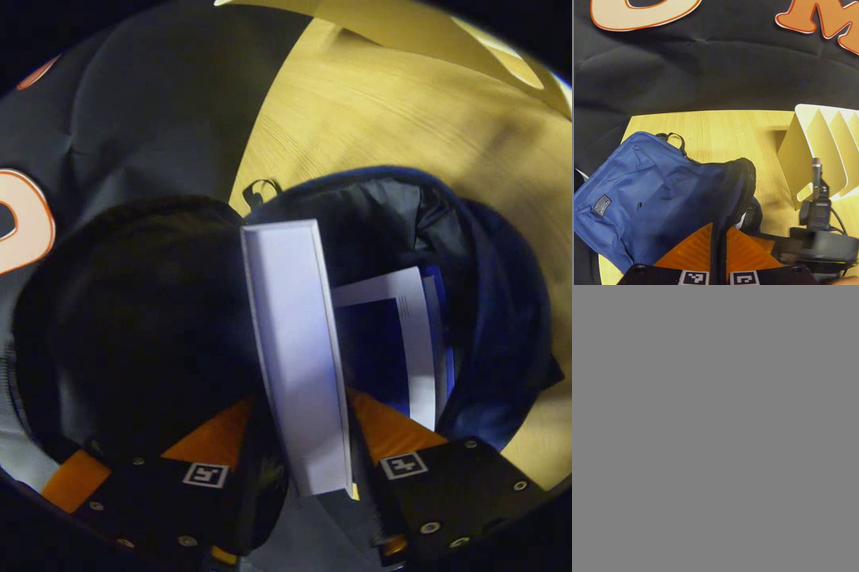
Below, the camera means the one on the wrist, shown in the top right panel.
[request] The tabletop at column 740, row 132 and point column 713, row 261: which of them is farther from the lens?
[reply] tabletop at column 740, row 132
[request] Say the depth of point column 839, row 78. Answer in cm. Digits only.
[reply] 44.7
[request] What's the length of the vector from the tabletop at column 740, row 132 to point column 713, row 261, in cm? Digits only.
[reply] 50.1
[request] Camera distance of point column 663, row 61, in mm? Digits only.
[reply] 392
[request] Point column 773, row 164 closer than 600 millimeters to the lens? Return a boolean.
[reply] True
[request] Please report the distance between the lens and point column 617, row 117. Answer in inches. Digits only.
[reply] 21.6
